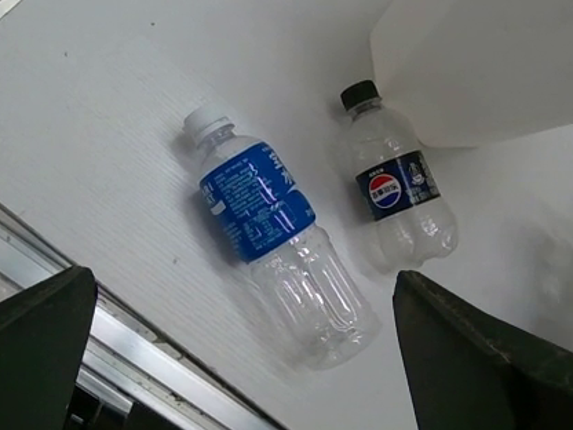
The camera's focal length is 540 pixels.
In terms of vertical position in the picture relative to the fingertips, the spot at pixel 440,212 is further up.
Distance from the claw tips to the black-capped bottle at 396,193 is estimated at 29.5 cm.
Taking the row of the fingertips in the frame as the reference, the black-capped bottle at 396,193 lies above it.
